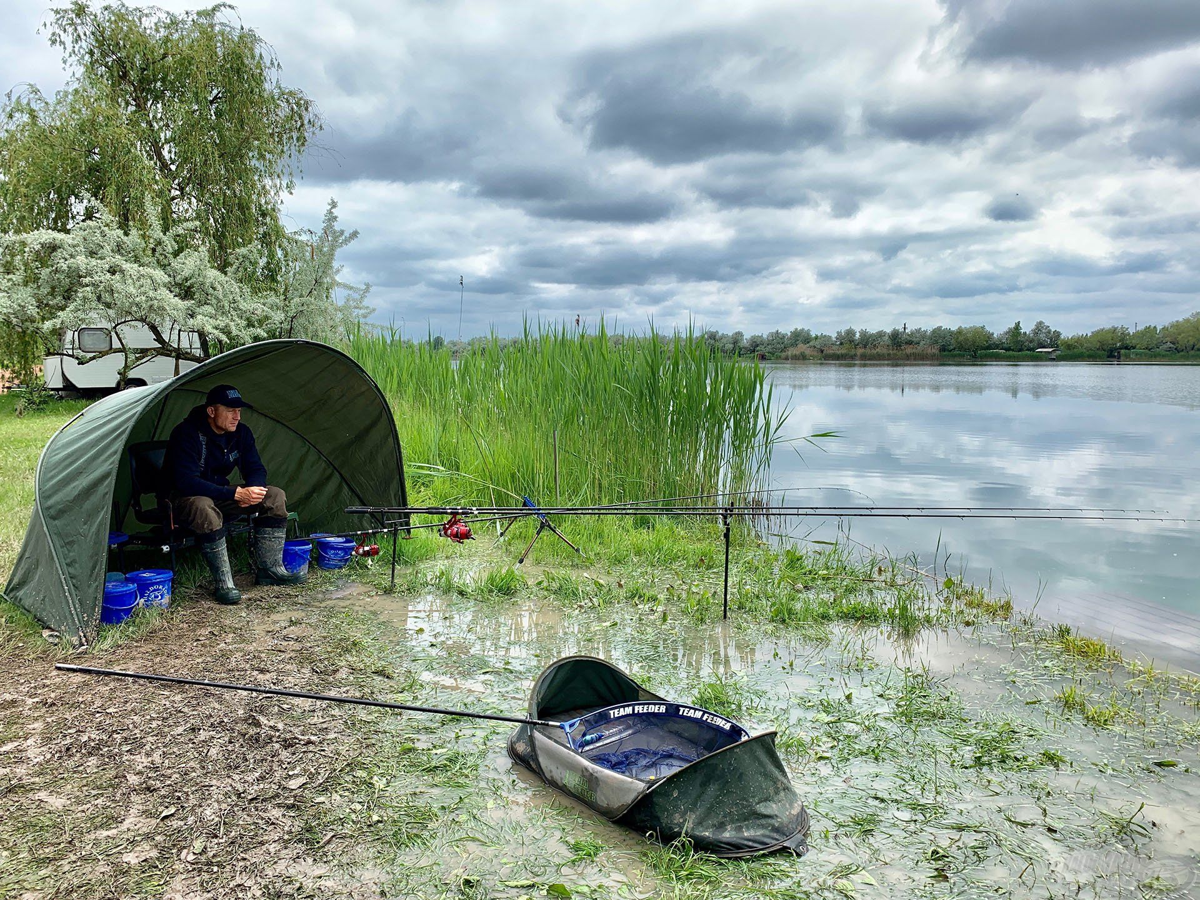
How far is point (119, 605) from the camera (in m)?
4.56
